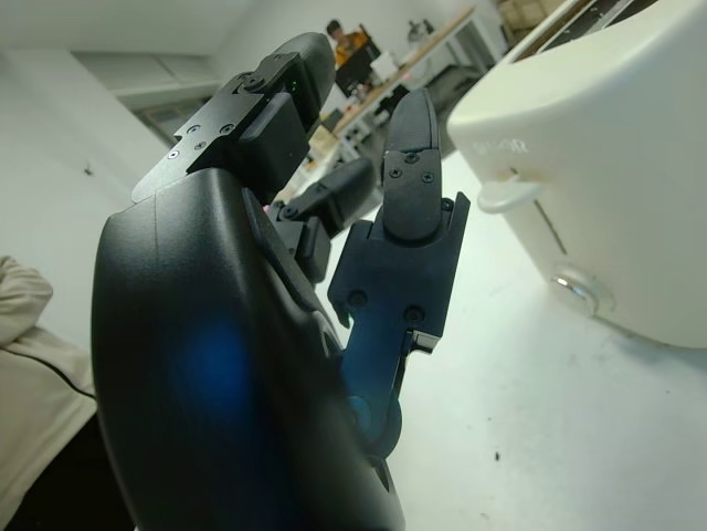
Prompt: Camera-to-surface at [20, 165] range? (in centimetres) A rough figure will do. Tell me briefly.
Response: 231 cm or so.

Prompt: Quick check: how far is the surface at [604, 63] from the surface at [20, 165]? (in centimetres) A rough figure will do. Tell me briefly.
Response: Roughly 333 cm in a straight line.

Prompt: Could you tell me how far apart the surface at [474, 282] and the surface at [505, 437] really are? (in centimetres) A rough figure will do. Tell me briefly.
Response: Approximately 16 cm.

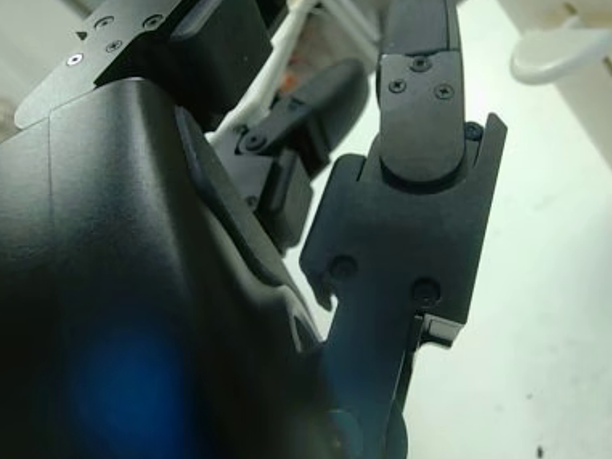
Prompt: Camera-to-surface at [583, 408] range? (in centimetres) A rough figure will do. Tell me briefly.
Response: 21 cm or so.

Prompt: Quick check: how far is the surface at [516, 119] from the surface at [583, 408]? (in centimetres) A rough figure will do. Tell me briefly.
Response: Roughly 22 cm in a straight line.

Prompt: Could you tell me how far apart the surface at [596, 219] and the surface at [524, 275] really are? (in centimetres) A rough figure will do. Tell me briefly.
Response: Approximately 5 cm.

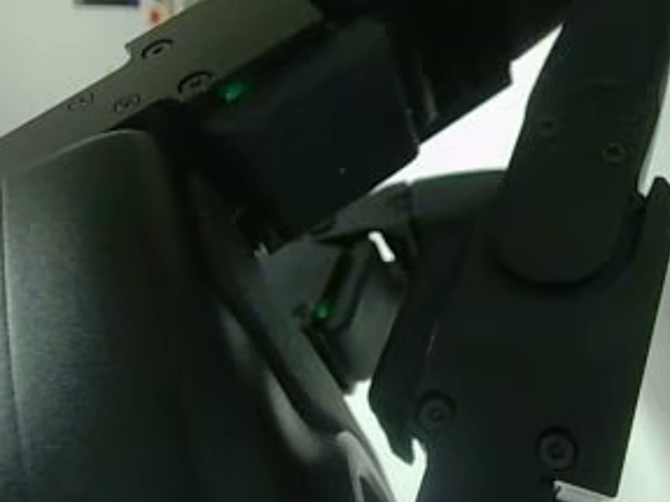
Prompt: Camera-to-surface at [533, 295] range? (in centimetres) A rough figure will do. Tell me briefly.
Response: 8 cm or so.

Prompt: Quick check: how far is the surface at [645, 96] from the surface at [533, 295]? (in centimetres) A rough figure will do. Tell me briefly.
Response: Roughly 3 cm in a straight line.

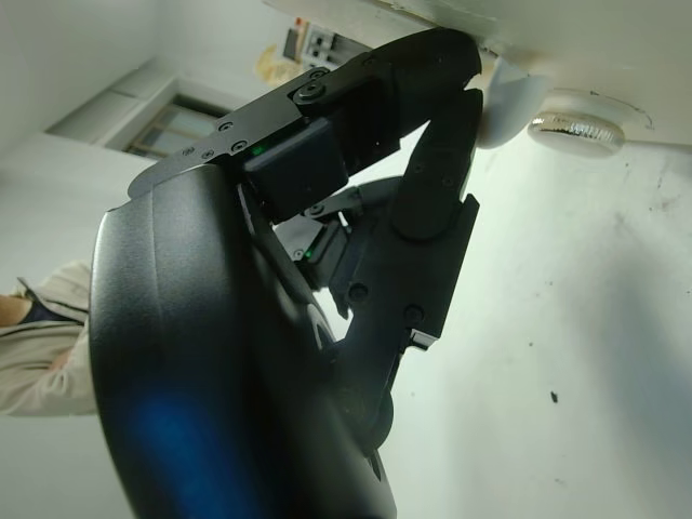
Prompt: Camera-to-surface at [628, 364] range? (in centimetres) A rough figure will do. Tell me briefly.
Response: 11 cm or so.

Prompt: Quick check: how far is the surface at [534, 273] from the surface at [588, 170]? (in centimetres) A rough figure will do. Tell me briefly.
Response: Roughly 5 cm in a straight line.

